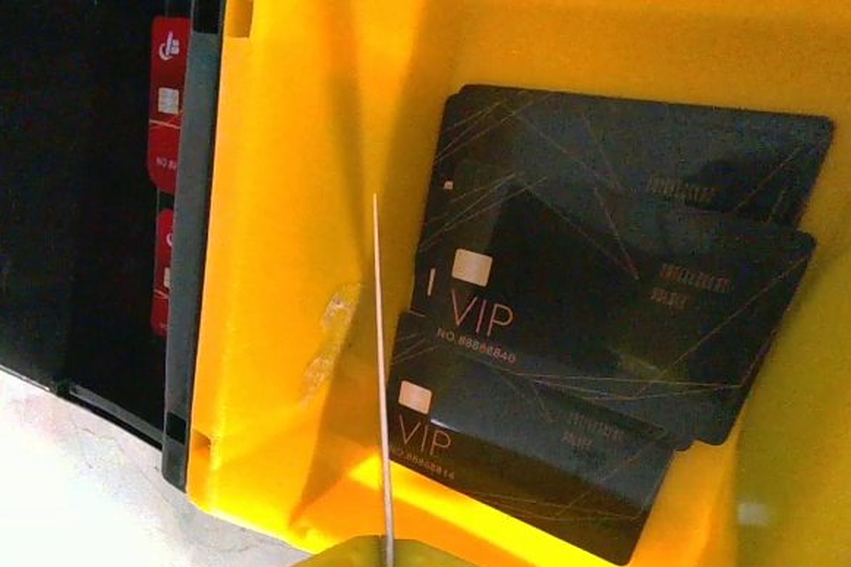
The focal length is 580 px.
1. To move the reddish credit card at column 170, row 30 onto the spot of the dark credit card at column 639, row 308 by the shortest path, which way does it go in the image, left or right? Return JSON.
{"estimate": "right"}
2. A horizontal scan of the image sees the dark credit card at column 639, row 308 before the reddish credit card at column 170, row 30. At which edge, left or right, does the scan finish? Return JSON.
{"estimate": "left"}
